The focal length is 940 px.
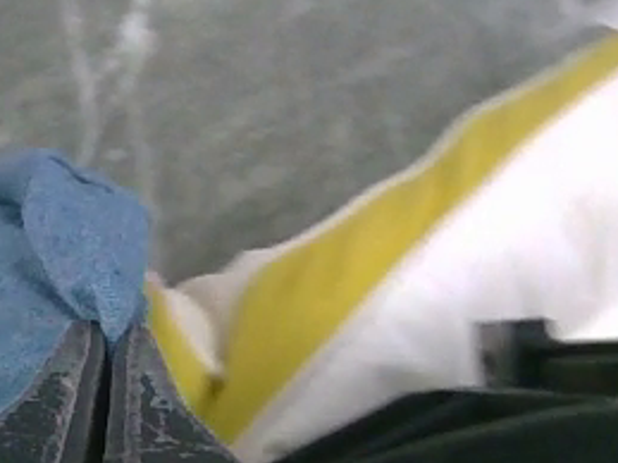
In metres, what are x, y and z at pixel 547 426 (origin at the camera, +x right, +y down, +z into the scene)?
(0.041, 0.034, 0.171)

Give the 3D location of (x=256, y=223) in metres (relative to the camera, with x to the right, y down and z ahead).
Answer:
(-0.024, -0.004, 0.422)

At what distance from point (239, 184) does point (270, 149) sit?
0.022 meters

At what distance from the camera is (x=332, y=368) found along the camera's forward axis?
0.240m

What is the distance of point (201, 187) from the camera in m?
0.413

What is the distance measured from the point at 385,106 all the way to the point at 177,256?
0.124 m

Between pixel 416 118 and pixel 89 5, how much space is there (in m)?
0.162

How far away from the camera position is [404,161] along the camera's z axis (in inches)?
17.81

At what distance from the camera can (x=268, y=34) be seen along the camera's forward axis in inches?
16.98

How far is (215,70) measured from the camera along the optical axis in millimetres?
420

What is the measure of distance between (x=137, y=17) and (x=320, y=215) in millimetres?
122

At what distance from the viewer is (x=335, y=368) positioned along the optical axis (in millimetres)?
240

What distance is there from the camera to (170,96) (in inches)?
16.19

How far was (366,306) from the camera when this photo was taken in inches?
9.73

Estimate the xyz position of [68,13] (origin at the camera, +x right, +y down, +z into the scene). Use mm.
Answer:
(-105, -95, 396)

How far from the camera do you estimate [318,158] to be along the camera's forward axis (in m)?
0.436

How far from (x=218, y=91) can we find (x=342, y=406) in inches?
8.45
